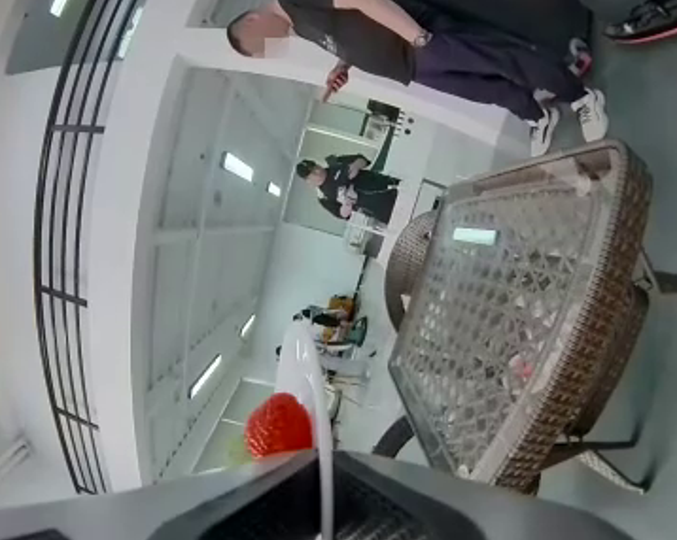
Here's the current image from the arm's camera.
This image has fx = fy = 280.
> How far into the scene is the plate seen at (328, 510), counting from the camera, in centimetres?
8.3 centimetres
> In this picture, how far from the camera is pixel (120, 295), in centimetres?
181.3 centimetres
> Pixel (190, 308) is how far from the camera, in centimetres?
313.9 centimetres
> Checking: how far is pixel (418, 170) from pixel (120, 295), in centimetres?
419.1 centimetres
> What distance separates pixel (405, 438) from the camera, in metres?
0.809 metres
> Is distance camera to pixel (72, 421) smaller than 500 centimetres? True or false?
true
